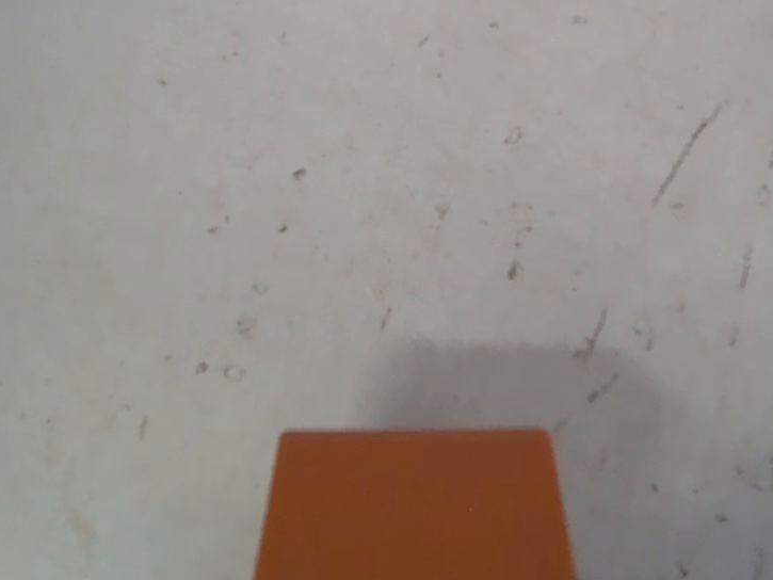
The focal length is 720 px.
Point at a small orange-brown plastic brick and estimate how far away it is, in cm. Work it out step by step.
Position in the image: (413, 579)
Edges: (254, 579), (577, 579)
Span in the image = 577 - 254 = 323 px
Actual span ~ 3.2 cm
Distance from the camera = focal length * actual span / span in the image = 720 * 3.2 / 323 = 7.1 cm
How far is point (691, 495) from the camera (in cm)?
10.3
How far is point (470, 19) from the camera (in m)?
0.127
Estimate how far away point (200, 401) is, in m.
0.109
